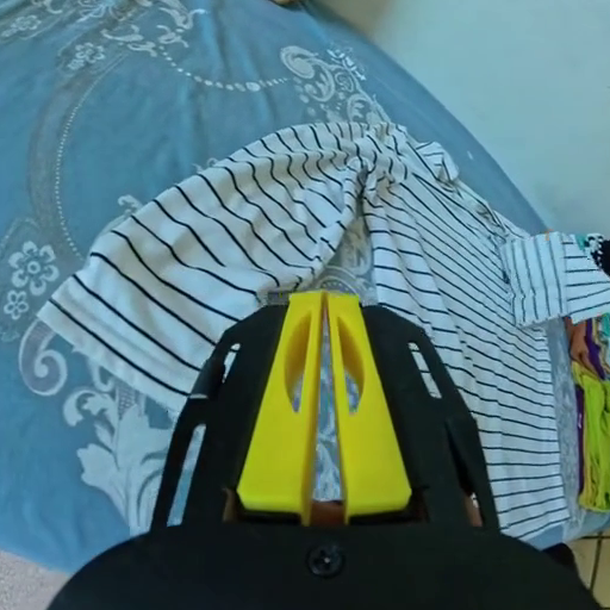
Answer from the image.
The extra depth of the surface at (348, 49) over the surface at (197, 93) is 32 cm.
The extra depth of the surface at (435, 134) over the surface at (248, 180) is 43 cm.
The extra depth of the surface at (379, 70) over the surface at (325, 238) is 36 cm.
The surface at (173, 97) has a depth from the camera of 42 cm.
